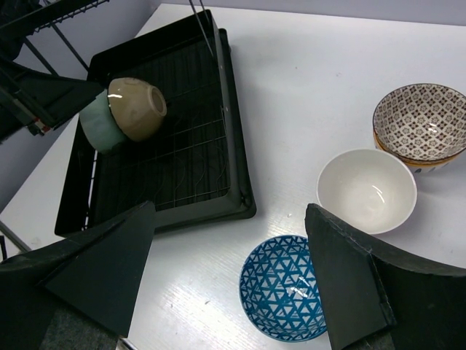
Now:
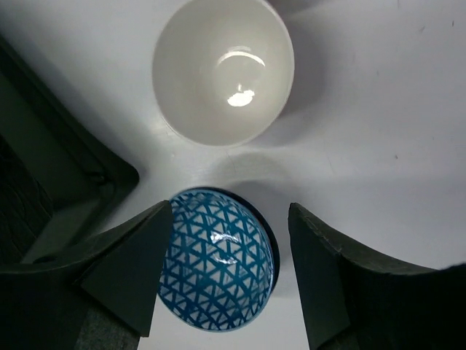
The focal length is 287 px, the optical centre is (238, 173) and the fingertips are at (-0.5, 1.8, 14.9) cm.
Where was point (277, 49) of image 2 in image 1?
[401, 201]
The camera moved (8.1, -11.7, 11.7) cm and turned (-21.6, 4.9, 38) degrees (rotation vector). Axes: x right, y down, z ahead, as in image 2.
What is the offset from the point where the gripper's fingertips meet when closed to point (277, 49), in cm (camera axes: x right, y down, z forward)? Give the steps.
In image 1: (401, 201)
Lens distortion: small
With the camera's turn undone = (401, 201) rotated by (21.6, -4.9, -38) degrees = (332, -8)
Disparity in y = -8 − 49 = -57 px
Pixels from centre = -8 − 173 = -181 px
Depth = (focal length × move down − pixels from centre × move ahead) ÷ disparity = (287 × (-11.7) − (-181) × 11.7) ÷ (-57) = (-3357.9 − (-2117.7)) ÷ (-57) = -1240.2 ÷ (-57) = 21.8 cm
Right of the camera = (x − centre x) × depth ÷ focal length = (277 − 238) × 21.8 ÷ 287 = 3.0 cm
Down from the camera = (y − centre y) × depth ÷ focal length = (49 − 173) × 21.8 ÷ 287 = -9.4 cm
From the fingertips = (right, down, depth) − fingertips = (3.0, -9.4, 21.8) − (-0.5, 1.8, 14.9) = (3.5, -11.2, 6.9) cm
Between the fingers? no
